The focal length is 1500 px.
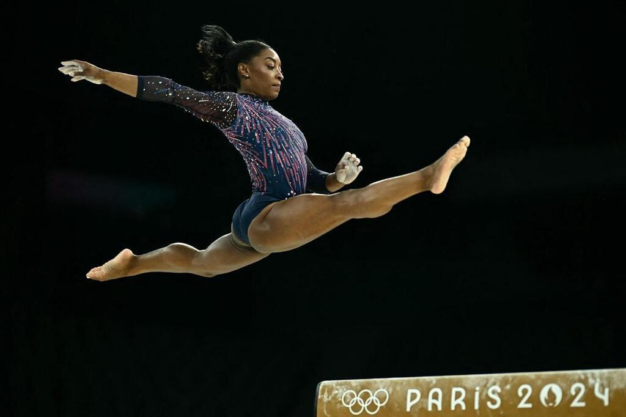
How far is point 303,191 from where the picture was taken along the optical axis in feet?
21.6

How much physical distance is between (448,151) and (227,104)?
4.52ft

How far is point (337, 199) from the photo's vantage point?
561 cm

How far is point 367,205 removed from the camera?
5.39 metres

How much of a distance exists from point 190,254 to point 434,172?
2.04 m

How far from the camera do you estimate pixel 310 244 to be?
34.5 ft

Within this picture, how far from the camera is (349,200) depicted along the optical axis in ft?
18.1

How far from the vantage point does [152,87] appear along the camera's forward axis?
19.5ft

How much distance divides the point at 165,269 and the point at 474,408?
1733 millimetres

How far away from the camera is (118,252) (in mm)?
10836

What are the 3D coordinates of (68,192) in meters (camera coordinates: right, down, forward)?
(-1.77, -0.12, 10.84)

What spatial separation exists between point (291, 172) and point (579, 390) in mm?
1560

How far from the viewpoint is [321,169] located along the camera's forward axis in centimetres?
1052

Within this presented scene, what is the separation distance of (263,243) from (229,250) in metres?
0.69

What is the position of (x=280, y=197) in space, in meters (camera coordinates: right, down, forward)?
(-0.14, -0.05, 6.32)

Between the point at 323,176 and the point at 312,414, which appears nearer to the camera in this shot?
the point at 323,176

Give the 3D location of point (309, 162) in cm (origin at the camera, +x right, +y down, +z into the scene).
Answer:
(-2, -21, 702)

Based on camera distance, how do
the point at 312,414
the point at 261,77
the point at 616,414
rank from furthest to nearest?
1. the point at 312,414
2. the point at 261,77
3. the point at 616,414

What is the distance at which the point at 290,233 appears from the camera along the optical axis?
586cm

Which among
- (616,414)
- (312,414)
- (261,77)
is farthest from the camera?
(312,414)

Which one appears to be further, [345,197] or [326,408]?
[326,408]

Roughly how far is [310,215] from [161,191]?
5.48 m
